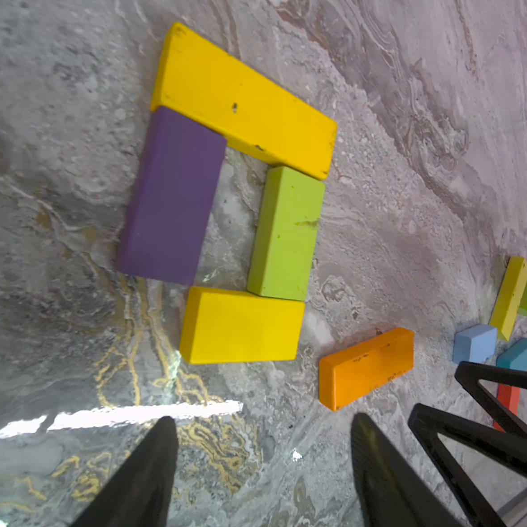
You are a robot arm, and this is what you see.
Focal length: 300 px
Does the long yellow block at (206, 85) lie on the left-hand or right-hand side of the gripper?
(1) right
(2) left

(2) left

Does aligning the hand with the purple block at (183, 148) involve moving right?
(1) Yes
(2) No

(2) No

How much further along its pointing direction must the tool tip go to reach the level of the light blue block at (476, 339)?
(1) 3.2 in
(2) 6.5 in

(2) 6.5 in

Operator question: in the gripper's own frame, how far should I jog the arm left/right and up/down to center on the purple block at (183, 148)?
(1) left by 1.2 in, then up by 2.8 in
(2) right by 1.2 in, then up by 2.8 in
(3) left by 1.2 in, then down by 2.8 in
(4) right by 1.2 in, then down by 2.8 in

(1) left by 1.2 in, then up by 2.8 in

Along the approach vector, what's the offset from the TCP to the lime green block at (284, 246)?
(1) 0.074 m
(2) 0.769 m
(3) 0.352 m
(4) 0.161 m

(1) 0.074 m

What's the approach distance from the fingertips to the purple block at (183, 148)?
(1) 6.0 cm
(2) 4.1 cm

(1) 6.0 cm

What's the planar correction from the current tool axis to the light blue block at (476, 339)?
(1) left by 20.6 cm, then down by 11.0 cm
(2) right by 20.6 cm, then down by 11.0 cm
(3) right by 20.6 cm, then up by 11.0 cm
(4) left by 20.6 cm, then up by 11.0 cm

(2) right by 20.6 cm, then down by 11.0 cm

